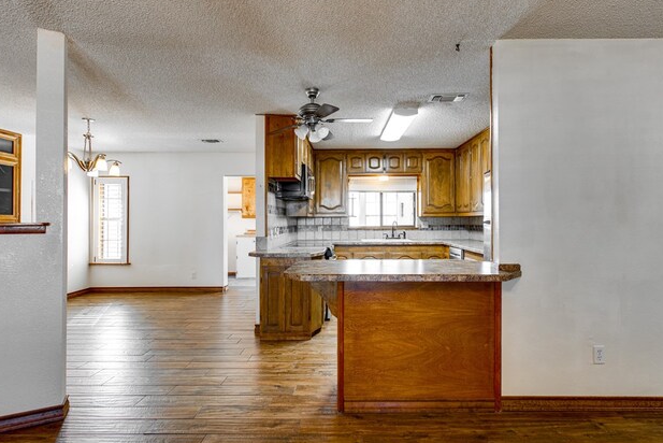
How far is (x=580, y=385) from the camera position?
2.44 metres

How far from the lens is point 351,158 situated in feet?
19.8

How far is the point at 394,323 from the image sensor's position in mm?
2454

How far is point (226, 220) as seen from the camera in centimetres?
665

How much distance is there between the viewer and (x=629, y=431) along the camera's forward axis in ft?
7.23

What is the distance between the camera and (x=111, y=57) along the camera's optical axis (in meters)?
2.70

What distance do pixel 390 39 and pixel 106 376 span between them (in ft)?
10.6

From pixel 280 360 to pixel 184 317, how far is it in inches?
81.4

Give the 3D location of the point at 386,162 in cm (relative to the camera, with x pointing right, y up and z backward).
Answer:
(86, 92, -604)

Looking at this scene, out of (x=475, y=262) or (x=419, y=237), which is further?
(x=419, y=237)

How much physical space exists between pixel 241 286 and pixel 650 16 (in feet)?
21.1

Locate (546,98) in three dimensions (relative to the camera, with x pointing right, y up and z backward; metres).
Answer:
(1.37, 0.79, -2.47)

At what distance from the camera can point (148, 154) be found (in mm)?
6551

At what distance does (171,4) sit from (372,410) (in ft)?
8.62

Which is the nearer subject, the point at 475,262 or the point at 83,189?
the point at 475,262

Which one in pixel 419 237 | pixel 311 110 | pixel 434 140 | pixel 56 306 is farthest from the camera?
pixel 419 237

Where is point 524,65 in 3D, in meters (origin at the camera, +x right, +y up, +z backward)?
(1.24, 1.00, -2.47)

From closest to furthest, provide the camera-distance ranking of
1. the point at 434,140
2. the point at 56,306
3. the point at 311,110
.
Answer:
the point at 56,306 → the point at 311,110 → the point at 434,140

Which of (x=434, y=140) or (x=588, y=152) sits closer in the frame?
(x=588, y=152)

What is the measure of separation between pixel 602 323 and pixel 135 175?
664cm

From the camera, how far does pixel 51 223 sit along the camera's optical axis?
7.65 ft

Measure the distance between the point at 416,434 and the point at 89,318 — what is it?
172 inches

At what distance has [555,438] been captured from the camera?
214cm
